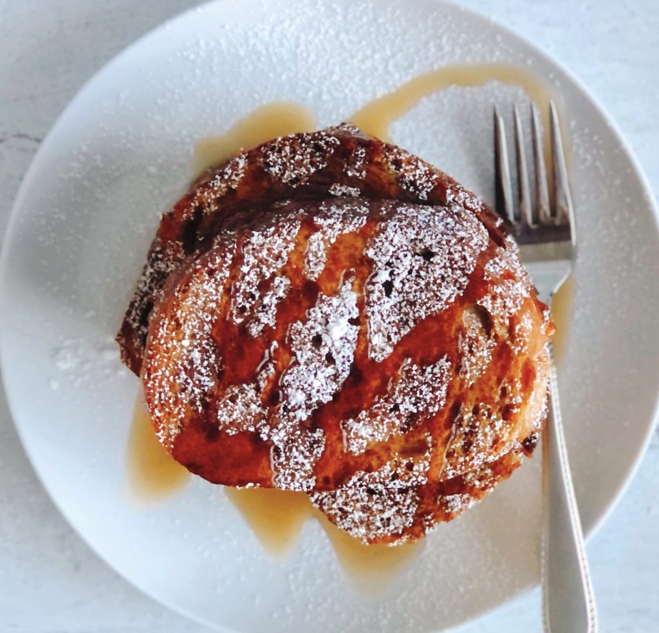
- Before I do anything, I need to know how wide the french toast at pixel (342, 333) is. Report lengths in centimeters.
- approximately 10.1 cm
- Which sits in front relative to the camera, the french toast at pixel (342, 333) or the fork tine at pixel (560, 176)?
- the french toast
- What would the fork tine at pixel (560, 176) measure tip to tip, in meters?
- approximately 0.046 m
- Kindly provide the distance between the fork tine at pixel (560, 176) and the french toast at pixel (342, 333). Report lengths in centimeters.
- approximately 10.5 cm
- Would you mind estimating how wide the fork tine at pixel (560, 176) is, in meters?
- approximately 0.004 m
